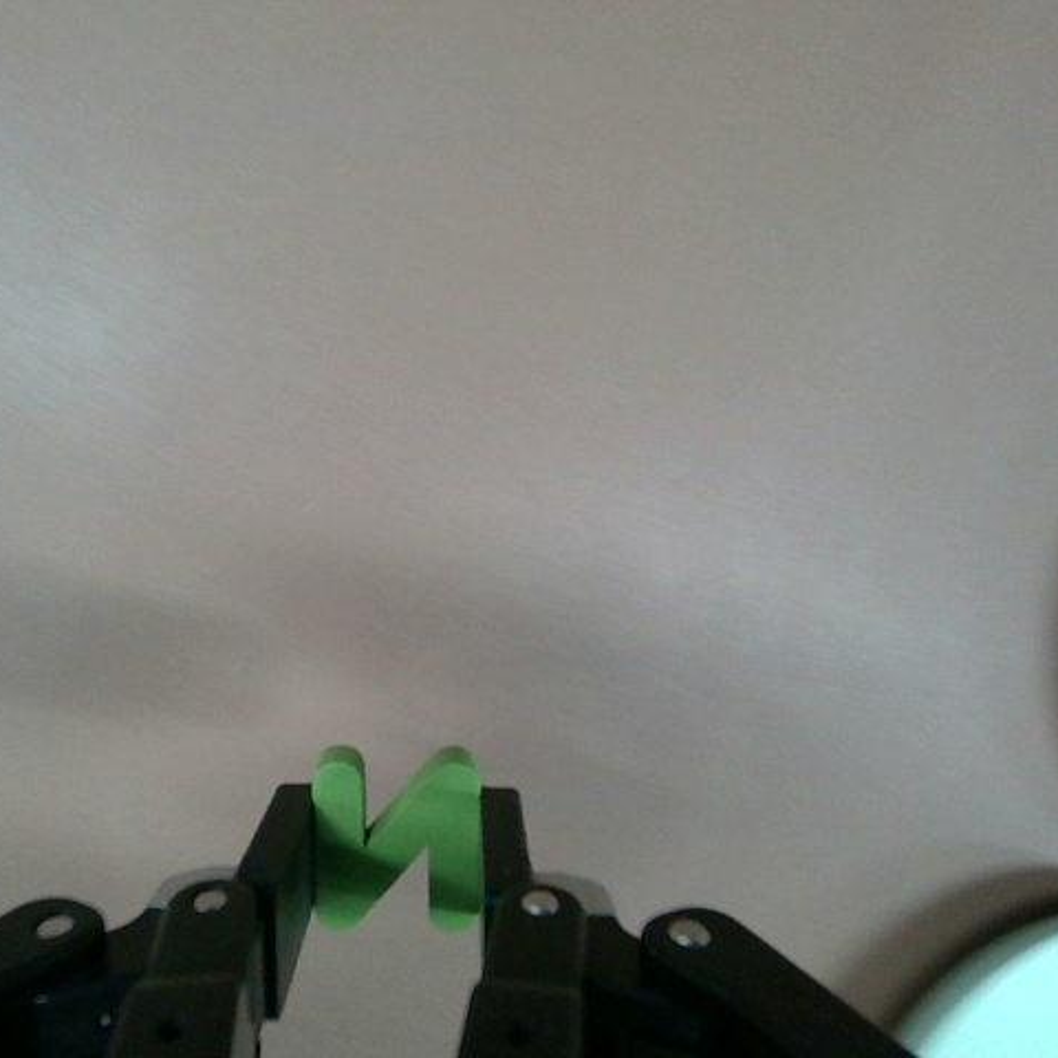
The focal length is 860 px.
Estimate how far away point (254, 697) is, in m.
0.237
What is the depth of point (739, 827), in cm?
27.2
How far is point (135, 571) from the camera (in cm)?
22.8
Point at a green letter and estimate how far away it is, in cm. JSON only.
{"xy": [435, 816], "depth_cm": 14.6}
